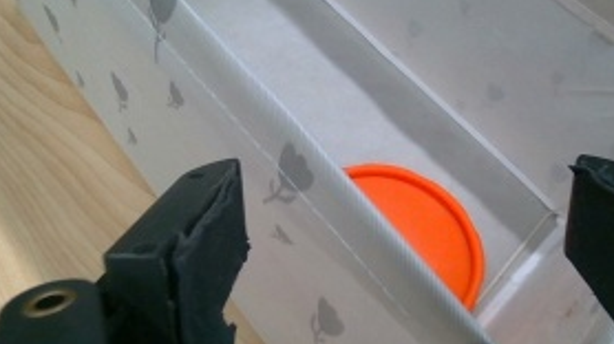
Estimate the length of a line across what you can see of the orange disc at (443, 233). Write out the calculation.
True size ≈ 12.3 cm
Endpoints: (381, 163), (482, 277)
Apparent size = √((482 − 381)² + (277 − 163)²) = 152 px
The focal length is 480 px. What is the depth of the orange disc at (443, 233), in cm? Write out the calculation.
Distance = focal length × true size ÷ apparent size = 480 × 12.3 ÷ 152 = 38.8 cm
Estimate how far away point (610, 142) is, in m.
0.38
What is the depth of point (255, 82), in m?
0.18
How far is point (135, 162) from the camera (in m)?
0.34
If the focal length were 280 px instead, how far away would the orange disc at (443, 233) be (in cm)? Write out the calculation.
Distance = focal length × true size ÷ apparent size = 280 × 12.3 ÷ 152 = 22.7 cm
